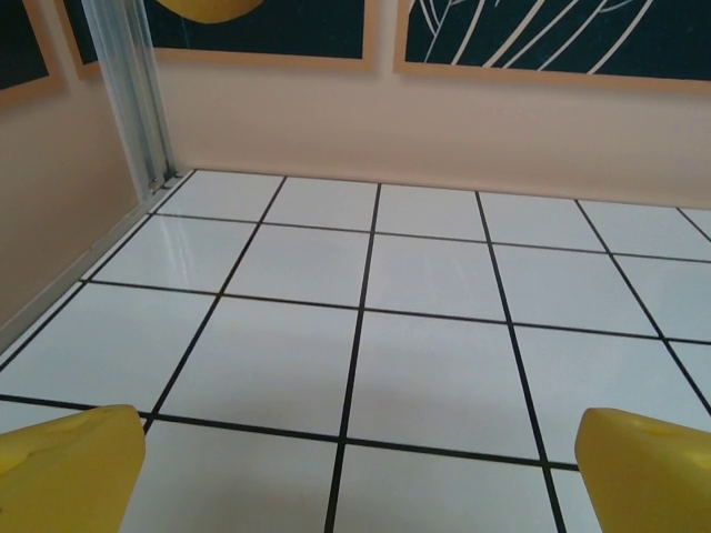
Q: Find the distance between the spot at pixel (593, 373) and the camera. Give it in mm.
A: 259 mm
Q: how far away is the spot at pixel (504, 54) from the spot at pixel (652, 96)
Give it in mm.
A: 148 mm
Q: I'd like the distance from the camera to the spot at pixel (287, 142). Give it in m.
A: 0.487 m
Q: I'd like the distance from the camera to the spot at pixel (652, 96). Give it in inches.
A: 16.4 in
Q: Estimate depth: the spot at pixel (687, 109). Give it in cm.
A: 41.8 cm
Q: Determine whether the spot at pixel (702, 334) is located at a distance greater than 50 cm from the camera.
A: no
